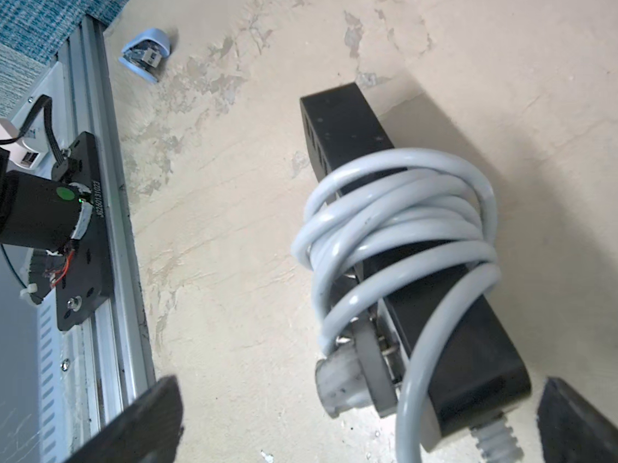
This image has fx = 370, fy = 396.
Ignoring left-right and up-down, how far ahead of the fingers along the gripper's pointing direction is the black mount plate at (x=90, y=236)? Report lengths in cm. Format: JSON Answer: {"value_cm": 23.6}
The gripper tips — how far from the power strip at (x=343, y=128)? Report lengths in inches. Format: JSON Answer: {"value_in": 4.5}
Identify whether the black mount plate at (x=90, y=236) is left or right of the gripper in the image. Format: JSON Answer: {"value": "left"}
